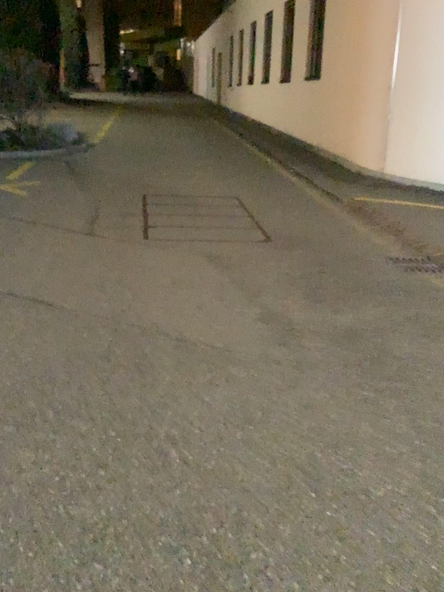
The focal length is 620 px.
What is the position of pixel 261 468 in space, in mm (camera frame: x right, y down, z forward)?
(151, 659, 2385)

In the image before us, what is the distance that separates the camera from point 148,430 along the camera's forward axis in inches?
102

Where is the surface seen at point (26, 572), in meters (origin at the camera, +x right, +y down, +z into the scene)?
(-0.58, 0.82, 1.81)

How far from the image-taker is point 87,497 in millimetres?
2152

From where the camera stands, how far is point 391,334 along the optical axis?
3.71m

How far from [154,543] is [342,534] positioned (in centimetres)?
62

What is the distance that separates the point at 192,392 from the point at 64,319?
109 cm

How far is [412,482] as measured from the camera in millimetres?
2359

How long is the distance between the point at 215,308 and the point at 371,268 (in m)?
1.66

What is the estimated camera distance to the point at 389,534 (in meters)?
2.08

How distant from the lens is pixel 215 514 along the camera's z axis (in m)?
2.11

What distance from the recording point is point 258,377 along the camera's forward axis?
3086 mm

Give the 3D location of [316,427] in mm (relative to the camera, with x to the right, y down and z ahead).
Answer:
(407, 566, 2688)

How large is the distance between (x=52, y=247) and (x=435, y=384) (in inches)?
123

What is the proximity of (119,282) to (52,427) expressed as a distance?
1.86 m

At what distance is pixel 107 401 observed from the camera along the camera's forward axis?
2.78 metres

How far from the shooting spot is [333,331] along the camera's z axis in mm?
3706

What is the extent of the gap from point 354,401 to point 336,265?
7.41ft
